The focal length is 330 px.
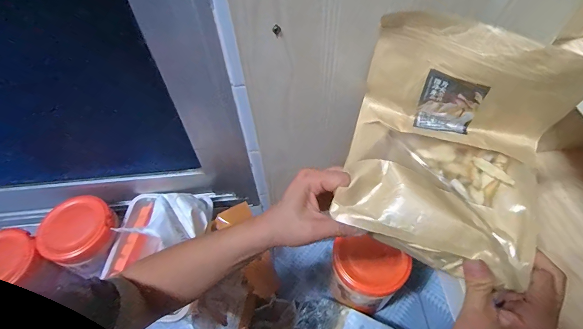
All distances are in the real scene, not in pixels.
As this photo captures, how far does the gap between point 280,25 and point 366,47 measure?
0.297ft

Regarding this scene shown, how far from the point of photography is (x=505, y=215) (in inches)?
11.42

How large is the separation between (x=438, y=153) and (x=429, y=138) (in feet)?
0.059

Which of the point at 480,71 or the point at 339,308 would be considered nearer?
the point at 480,71

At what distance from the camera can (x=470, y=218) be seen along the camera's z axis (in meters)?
0.282

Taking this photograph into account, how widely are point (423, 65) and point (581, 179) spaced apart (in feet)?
1.405

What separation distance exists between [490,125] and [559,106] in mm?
61

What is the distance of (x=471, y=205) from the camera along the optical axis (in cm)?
29.7

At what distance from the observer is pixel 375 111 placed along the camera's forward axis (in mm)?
371

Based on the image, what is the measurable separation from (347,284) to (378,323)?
0.334 feet

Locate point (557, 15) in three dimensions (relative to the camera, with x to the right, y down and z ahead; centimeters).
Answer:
(26.5, -14.8, 32.4)

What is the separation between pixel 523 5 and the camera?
31.2 cm

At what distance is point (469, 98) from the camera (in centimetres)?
30.7

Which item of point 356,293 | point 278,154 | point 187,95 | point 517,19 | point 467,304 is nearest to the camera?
point 467,304

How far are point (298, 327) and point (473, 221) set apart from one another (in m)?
0.445

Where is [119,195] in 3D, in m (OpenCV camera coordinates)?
(-0.378, 0.068, 0.715)

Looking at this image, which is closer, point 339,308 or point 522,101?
point 522,101

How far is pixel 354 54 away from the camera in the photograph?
0.335m

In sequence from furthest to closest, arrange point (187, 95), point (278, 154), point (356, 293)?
point (356, 293) > point (187, 95) > point (278, 154)

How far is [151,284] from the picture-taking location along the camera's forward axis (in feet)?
1.274

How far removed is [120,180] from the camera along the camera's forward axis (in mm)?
671

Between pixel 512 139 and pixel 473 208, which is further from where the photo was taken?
pixel 512 139

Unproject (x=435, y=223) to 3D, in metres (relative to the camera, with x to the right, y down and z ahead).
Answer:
(0.124, 0.051, 0.280)
